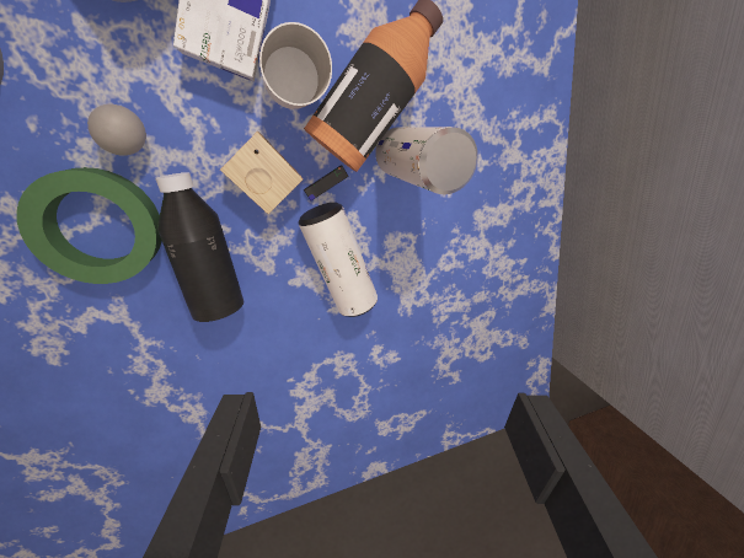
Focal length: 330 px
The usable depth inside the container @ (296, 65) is 8 cm.
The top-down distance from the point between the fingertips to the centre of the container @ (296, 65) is 12 cm.
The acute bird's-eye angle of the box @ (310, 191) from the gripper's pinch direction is 31°.
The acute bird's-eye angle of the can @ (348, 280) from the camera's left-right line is 71°.
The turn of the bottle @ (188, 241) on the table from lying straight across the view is 84°.
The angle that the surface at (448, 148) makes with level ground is 0°.
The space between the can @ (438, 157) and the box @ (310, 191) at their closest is 4 cm.
